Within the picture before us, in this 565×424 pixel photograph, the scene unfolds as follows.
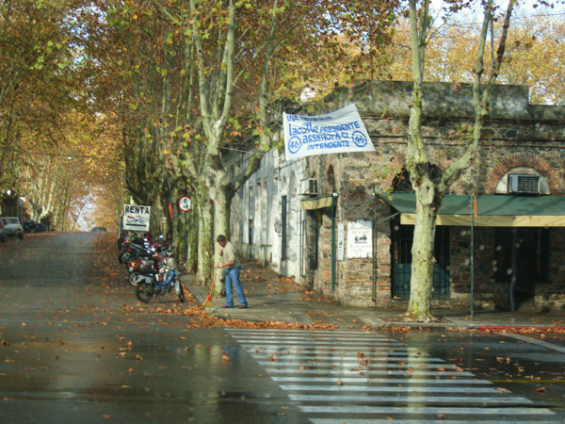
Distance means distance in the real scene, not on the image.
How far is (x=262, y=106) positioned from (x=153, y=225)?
32.1 metres

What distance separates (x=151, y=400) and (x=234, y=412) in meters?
0.98

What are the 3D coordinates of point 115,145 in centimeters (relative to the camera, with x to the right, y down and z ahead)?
(-1259, -500, 5988)

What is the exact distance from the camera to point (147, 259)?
24203mm

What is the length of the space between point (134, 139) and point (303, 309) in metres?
24.7

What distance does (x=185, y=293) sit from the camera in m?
23.9

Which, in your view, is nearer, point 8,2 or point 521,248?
point 521,248

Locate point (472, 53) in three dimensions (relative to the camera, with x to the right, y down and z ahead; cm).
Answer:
(1183, -989, 4956)

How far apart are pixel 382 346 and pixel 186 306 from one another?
7.74m

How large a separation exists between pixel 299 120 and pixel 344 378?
9846 mm

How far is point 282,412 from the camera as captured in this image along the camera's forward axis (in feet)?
26.1

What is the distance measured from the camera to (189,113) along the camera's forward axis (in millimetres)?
26625

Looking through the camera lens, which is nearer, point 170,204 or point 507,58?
point 507,58

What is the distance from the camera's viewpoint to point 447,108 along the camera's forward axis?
21.5 m

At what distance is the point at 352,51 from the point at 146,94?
23.3 m

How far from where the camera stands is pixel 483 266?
71.5 ft

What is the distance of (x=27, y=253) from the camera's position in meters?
40.1

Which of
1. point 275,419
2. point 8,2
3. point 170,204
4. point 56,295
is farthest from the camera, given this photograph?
point 170,204

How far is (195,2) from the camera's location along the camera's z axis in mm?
20281

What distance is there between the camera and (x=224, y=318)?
17.8m

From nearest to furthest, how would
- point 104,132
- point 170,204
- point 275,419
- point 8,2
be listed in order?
point 275,419 < point 8,2 < point 170,204 < point 104,132

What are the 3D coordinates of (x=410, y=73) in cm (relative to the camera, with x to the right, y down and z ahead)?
(781, -850, 4866)

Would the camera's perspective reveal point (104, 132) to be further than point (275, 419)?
Yes
